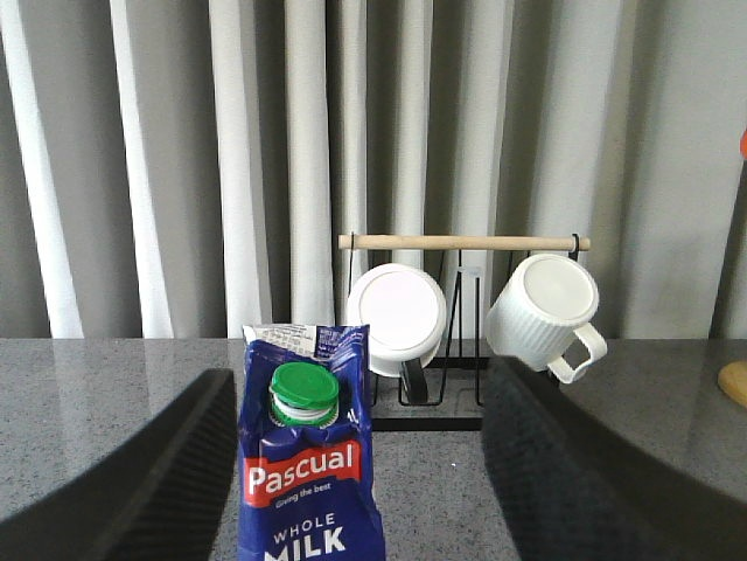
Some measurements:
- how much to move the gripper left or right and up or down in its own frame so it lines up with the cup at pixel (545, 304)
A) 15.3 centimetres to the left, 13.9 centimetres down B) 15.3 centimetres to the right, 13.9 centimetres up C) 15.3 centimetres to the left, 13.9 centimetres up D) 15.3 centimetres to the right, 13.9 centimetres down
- D
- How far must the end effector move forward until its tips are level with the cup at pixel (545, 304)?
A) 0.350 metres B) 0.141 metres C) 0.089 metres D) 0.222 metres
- A
